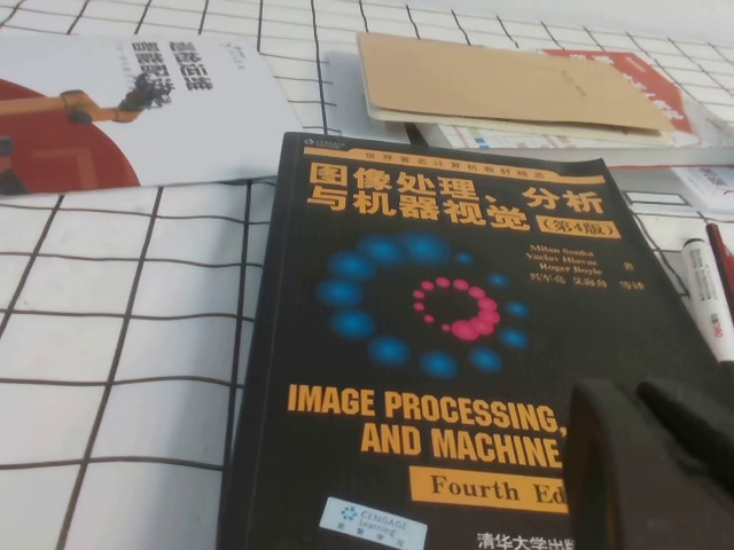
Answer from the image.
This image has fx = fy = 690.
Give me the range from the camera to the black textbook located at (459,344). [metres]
0.287 m

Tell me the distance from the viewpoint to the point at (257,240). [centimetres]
36.9 cm

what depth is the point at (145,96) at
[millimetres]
483 mm

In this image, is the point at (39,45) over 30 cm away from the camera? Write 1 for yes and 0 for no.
1

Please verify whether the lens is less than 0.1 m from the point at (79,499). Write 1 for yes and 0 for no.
0

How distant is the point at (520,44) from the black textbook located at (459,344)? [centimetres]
47.7 cm

